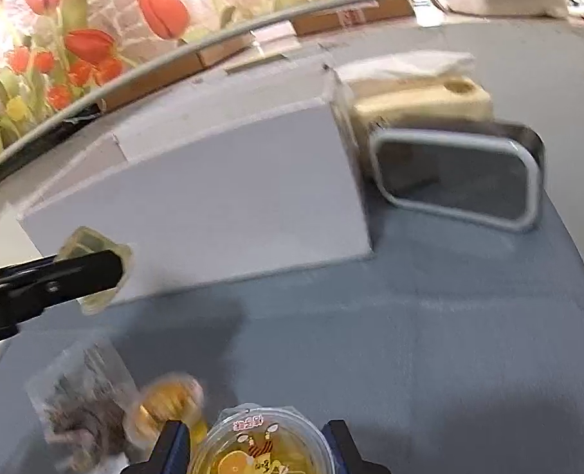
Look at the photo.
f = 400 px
(1) the depth at pixel x=210, y=264? Tell me briefly.
Solution: Close to 307 millimetres.
(2) How far apart, point to point, are pixel x=200, y=63 and pixel x=188, y=215? Tell me briefly.
Solution: Roughly 431 millimetres in a straight line.
(3) Does the gap between the lens and pixel x=92, y=136 exceed 400 millimetres? Reply YES or NO.
Solution: YES
(4) What's the depth to pixel x=425, y=138? Tell me briefly.
Solution: Roughly 277 millimetres from the viewpoint.
(5) Of pixel x=349, y=20 and pixel x=188, y=215, is the latter farther from the camera? Reply YES or NO.
Solution: NO
(6) i need the depth for pixel x=200, y=63
Tell me briefly.
Solution: About 605 millimetres.
